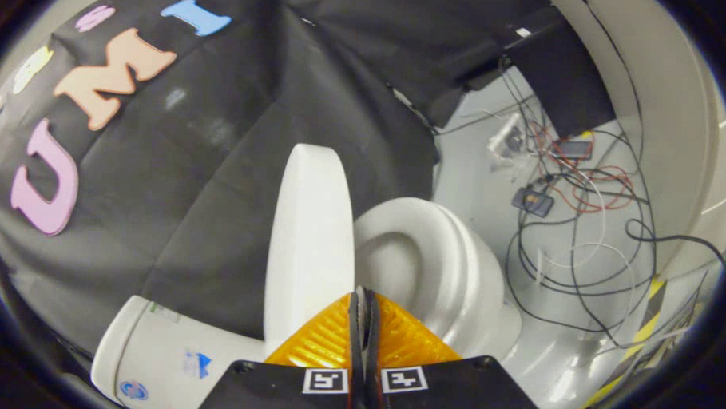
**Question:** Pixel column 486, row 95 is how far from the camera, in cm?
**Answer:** The depth is 88.2 centimetres.

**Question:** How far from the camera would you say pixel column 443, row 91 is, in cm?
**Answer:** Pixel column 443, row 91 sits about 96.9 centimetres away.

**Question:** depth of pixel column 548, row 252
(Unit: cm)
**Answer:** Somewhere near 44.0 centimetres.

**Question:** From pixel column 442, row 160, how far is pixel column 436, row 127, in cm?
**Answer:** The distance is about 22.7 centimetres.

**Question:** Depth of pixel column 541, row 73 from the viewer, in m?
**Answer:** Around 0.397 metres.

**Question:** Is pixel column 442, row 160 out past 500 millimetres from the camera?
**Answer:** Yes.

